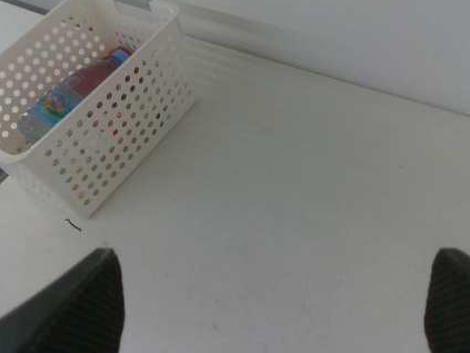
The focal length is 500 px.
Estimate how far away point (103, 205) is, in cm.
61.6
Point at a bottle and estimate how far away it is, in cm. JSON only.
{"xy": [73, 89], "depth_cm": 60.4}
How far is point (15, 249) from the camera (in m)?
0.60
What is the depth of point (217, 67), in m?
0.73
